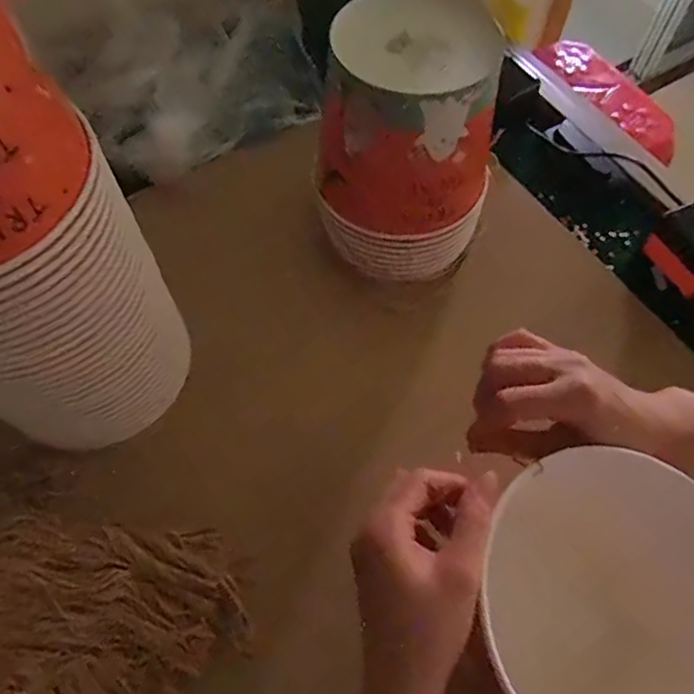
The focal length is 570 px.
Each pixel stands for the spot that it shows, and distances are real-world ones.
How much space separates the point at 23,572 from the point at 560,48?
3.599 ft

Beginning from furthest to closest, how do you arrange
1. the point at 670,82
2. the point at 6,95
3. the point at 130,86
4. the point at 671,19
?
the point at 670,82, the point at 671,19, the point at 130,86, the point at 6,95

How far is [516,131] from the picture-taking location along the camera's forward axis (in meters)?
0.649

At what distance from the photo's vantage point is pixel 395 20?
1.441 ft

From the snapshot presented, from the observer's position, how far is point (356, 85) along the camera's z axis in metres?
0.408

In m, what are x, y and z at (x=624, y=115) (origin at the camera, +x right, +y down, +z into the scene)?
(0.447, -0.373, 0.916)

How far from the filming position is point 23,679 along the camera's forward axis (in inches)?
13.81

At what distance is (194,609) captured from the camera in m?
0.394

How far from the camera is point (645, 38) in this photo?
1958 mm

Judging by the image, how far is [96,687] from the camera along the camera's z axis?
36.4 cm

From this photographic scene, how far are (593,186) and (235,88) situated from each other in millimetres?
402

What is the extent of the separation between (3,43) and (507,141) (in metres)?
0.543

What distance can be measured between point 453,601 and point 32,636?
27.4cm

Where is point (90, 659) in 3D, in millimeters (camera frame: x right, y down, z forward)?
(-167, 204, 367)

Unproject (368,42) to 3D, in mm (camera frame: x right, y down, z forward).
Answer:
(16, -227, 426)

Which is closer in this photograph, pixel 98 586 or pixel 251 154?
pixel 98 586

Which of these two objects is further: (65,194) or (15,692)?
(15,692)

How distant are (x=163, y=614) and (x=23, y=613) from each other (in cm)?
8.6

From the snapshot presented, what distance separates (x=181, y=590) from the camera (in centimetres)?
39.6

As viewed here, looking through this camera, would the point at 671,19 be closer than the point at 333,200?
No

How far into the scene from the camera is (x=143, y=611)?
384mm

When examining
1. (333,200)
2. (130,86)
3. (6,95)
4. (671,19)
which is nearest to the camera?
(6,95)

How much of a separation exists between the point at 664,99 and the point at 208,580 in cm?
250.3
